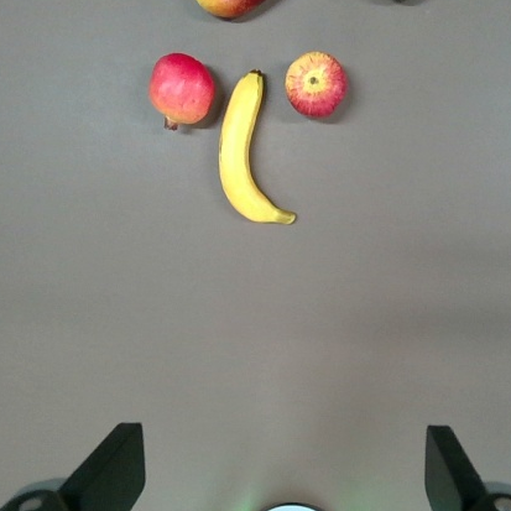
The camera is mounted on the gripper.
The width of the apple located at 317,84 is 70 millimeters.
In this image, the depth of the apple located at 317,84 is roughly 545 millimeters.
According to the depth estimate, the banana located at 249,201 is 608 millimeters from the camera.
